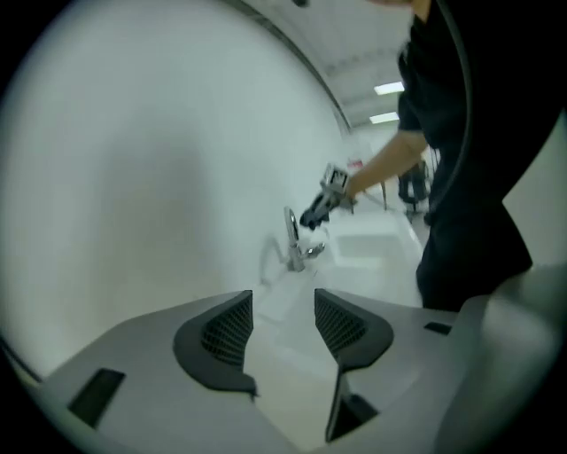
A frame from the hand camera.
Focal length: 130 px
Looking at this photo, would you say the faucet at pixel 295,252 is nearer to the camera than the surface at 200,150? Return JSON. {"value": false}
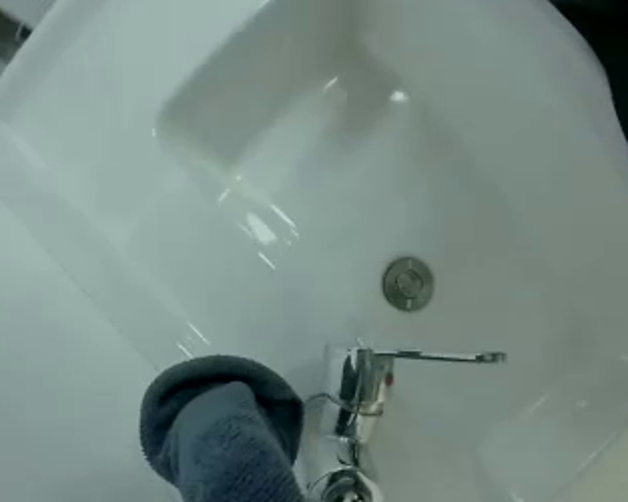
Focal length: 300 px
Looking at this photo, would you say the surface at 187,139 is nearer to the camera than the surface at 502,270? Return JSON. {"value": true}
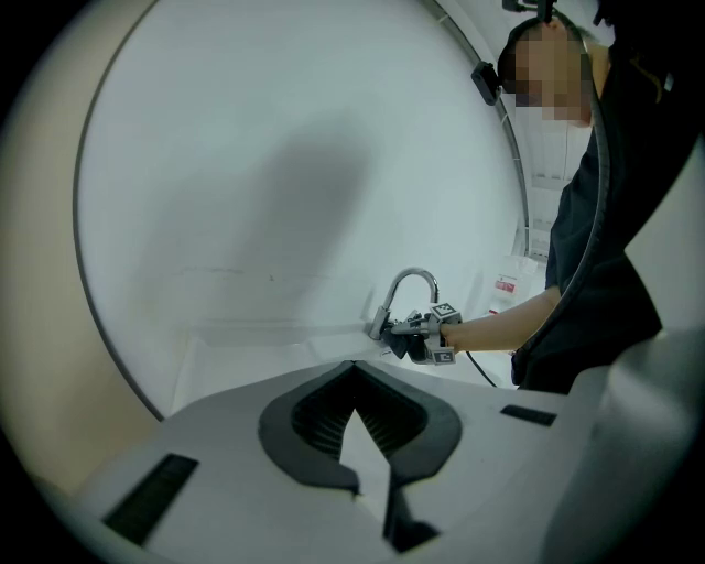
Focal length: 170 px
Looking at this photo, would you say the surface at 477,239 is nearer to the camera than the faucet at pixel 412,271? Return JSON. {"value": false}
